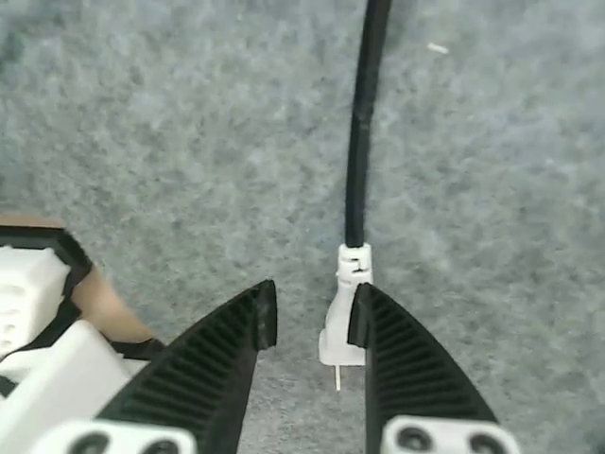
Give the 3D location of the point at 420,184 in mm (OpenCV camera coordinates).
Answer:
(29, -12, 115)

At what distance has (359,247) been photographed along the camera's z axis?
12.6cm

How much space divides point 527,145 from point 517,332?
6.1 centimetres

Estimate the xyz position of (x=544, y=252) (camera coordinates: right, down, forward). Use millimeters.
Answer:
(65, 7, 120)

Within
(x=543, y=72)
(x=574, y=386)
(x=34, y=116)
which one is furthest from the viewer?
(x=574, y=386)

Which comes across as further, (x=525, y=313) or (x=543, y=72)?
(x=525, y=313)

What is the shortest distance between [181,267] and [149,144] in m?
0.04

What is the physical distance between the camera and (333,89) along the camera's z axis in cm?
10.6

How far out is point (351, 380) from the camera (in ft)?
0.50

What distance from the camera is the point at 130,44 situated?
108 mm

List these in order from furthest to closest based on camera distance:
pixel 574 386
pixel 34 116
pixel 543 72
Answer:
pixel 574 386
pixel 34 116
pixel 543 72

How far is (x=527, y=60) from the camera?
0.10 meters

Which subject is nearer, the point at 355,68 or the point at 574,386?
the point at 355,68

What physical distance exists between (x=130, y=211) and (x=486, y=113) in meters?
0.10

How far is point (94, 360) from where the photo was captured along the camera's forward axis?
0.12 meters

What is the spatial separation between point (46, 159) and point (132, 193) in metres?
0.03

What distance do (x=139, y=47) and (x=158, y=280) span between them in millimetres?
71

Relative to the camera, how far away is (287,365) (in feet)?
0.50

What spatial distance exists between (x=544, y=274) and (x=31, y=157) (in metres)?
0.15

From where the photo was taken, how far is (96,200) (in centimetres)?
13.0

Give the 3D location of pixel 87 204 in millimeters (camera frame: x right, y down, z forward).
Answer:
(-69, -7, 131)

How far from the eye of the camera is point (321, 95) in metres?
0.11
